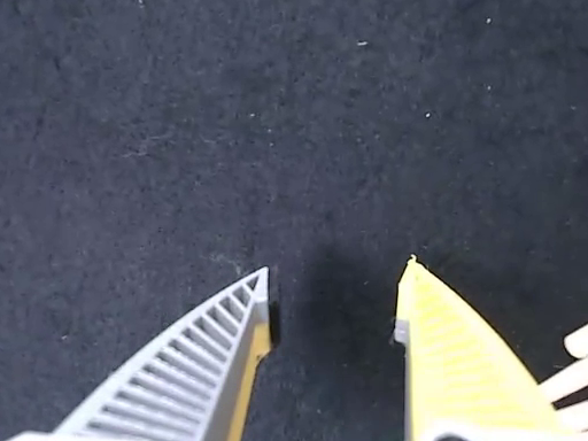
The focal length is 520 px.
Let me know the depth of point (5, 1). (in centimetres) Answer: 15 centimetres
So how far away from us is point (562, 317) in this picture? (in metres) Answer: 0.13 metres
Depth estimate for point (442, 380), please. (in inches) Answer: 4 inches
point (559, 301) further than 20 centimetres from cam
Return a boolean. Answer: False
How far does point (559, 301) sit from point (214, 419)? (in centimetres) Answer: 9 centimetres
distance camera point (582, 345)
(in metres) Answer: 0.13 metres
